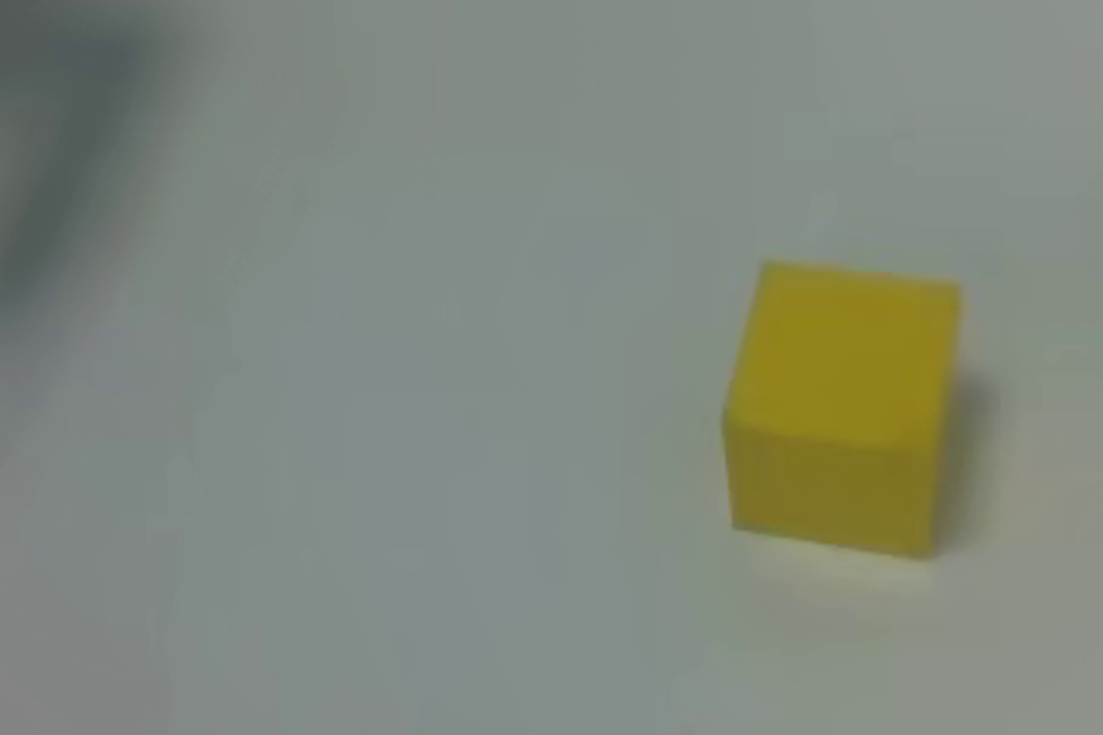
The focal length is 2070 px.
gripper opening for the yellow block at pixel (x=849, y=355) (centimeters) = 4.0
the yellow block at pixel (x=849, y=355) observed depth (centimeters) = 39.2
